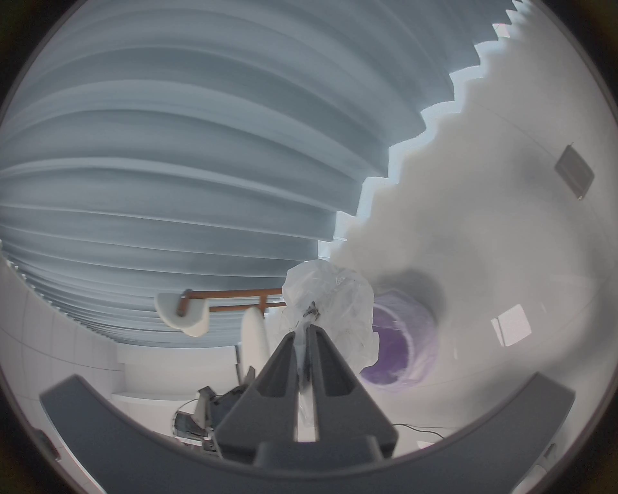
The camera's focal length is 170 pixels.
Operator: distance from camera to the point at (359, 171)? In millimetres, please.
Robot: ~642 mm
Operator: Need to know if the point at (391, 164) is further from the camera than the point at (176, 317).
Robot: Yes
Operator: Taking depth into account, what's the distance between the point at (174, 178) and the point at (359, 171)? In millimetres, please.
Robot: ~708 mm
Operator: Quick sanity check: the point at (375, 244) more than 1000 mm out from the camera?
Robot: No
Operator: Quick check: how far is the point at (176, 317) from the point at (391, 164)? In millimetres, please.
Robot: ~955 mm
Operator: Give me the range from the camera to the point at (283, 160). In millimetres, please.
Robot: ~509 mm
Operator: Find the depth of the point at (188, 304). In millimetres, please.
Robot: ~457 mm
